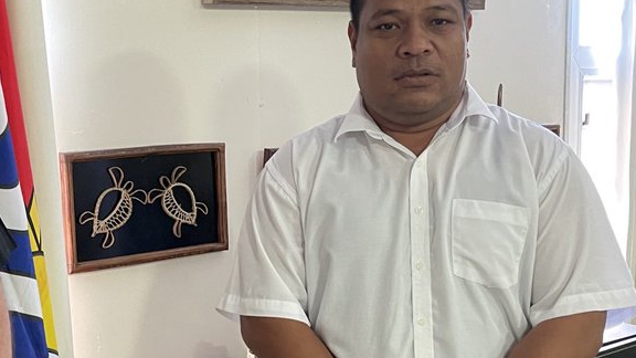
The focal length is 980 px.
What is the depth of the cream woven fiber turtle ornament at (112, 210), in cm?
212.1
